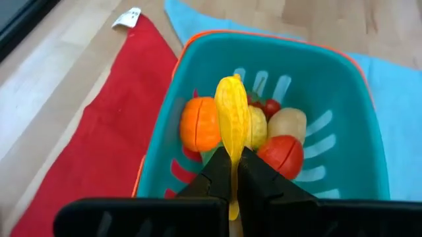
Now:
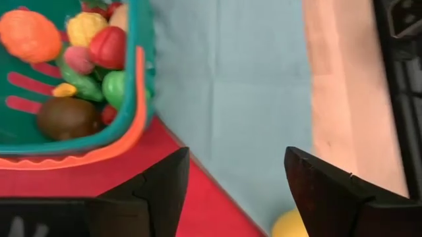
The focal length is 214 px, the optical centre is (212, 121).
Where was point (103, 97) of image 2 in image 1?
hidden
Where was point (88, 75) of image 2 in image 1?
hidden
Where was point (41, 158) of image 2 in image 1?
out of view
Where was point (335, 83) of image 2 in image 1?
out of view
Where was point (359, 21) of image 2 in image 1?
out of view
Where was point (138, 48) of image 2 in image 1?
hidden
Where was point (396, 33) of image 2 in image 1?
out of view
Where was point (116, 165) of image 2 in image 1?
out of view
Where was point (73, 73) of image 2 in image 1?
hidden
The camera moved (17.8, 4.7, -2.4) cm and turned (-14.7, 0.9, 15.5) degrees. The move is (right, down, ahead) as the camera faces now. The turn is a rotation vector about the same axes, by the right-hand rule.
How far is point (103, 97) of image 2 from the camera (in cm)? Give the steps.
Same point in image 1: hidden, so can't triangulate
Depth by eye ≈ 25.4 cm
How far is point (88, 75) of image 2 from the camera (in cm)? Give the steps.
Same point in image 1: hidden, so can't triangulate
Depth by eye ≈ 24.4 cm
